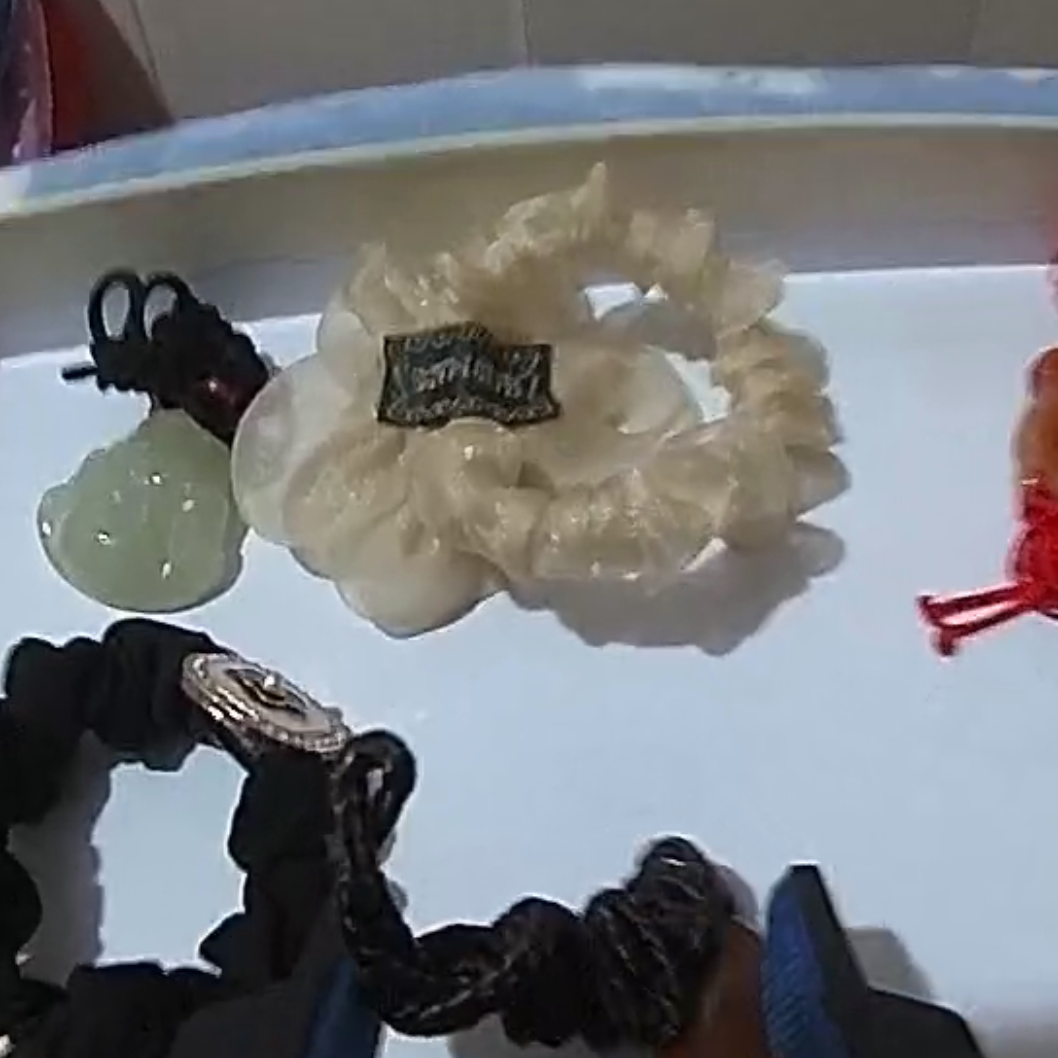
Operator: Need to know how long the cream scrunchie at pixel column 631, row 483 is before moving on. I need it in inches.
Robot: I'd say 3 inches.
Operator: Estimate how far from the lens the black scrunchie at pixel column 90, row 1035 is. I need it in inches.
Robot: The black scrunchie at pixel column 90, row 1035 sits about 5 inches away.
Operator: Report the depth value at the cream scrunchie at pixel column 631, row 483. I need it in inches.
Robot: I'd say 6 inches.
